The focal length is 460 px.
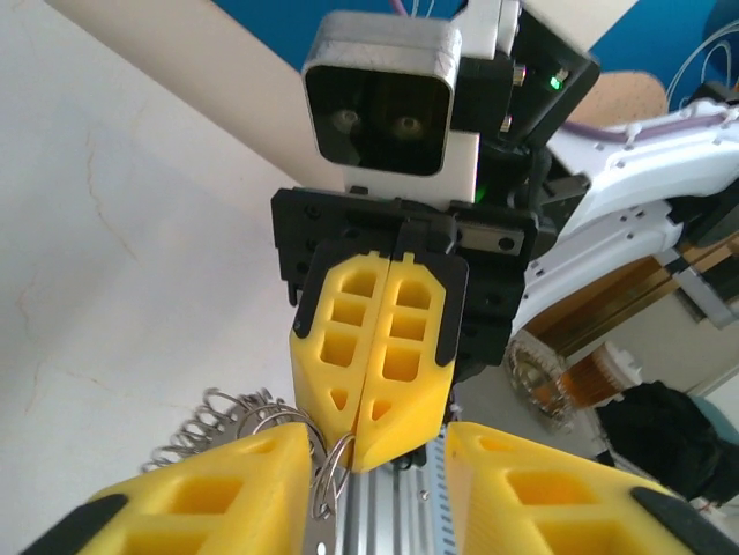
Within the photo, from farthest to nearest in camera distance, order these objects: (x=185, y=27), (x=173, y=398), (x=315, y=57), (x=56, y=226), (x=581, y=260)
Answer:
(x=185, y=27) > (x=581, y=260) > (x=56, y=226) > (x=173, y=398) > (x=315, y=57)

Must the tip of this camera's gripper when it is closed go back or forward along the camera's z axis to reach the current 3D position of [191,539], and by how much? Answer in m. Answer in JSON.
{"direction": "back", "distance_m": 0.034}

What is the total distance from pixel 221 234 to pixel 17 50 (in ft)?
0.93

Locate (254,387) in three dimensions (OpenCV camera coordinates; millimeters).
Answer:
(-103, 99, 404)

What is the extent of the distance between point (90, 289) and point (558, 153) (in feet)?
1.20

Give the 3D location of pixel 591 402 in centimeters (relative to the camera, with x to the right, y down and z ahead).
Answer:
(41.6, 23.7, 84.7)

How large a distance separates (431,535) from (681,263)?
1.934 ft

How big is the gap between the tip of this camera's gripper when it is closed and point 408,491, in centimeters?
39.8

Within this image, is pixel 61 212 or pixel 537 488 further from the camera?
pixel 61 212

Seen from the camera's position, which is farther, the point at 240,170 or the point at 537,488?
the point at 240,170

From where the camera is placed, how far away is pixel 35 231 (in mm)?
359

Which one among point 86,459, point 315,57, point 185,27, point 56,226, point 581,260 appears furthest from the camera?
point 185,27

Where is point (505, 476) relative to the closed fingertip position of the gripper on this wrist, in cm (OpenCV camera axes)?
(1.9, -0.4, -2.4)

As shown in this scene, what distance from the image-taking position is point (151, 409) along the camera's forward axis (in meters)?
0.33

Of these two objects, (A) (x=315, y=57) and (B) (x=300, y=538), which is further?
(A) (x=315, y=57)

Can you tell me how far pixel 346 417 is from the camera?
0.12m

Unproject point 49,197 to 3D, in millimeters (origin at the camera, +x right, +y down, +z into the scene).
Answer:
(-277, -69, 388)

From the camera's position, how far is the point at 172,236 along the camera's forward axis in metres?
0.46

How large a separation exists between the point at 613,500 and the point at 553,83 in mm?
186

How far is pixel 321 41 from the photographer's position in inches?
4.78

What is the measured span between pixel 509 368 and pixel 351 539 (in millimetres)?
471

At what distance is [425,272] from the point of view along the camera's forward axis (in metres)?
0.15

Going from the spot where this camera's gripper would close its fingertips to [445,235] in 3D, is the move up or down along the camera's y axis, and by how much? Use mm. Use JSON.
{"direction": "up", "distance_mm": 49}

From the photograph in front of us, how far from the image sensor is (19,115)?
16.68 inches

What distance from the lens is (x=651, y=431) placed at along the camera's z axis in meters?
1.50

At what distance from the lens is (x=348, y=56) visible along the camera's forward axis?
0.12 meters

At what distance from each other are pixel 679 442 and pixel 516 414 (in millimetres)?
1120
